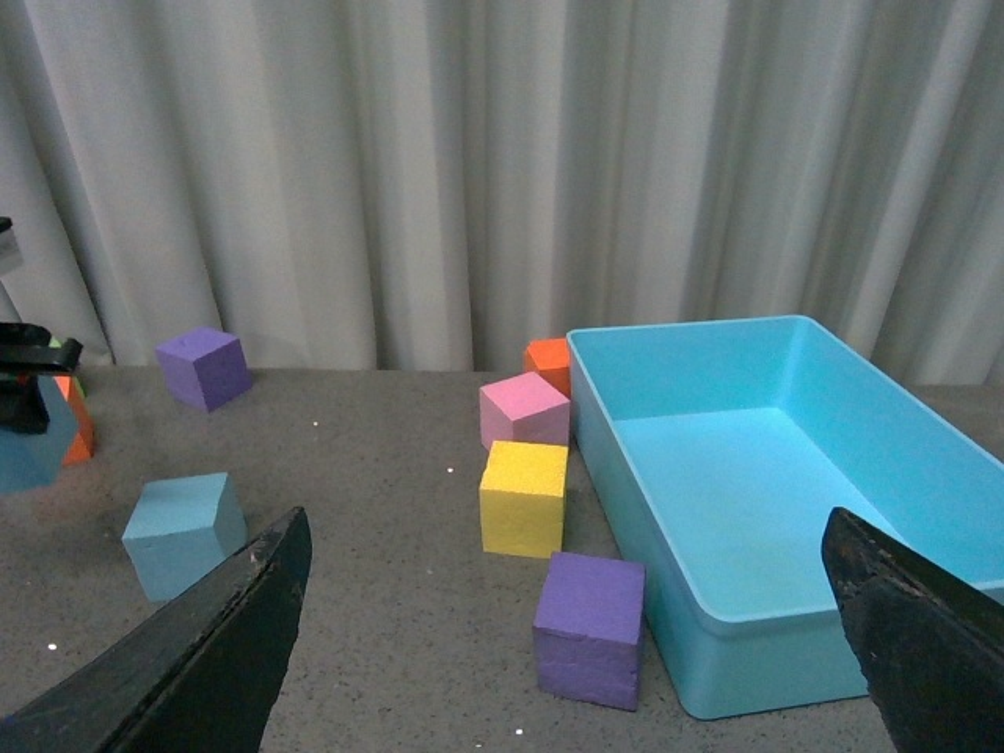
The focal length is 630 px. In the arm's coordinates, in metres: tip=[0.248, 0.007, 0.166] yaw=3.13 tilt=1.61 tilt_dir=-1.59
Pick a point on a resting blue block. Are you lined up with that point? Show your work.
Resting blue block: pixel (185, 535)
Going straight down, the gripper lands: below the image
Error right in the image ≈ -0.222 m
Error up in the image ≈ 0.234 m
Image right, in the arm's axes = (cos(yaw), sin(yaw)) = (cos(3.13), sin(3.13)) = (-1.000, 0.012)
Image up, in the arm's axes = (-sin(yaw), cos(yaw)) = (-0.012, -1.000)
Move = error right × image right + error up × image up = -0.222 × (-1.000, 0.012) + 0.234 × (-0.012, -1.000) = (0.219, -0.237) m
New position = tip + move = (0.248, 0.007) + (0.219, -0.237) = (0.467, -0.230) m
Distance to move = √(0.219² + (-0.237)²) = 0.323 m
Lined up (within 0.02 m)? 0.323 ≥ 0.02, so no
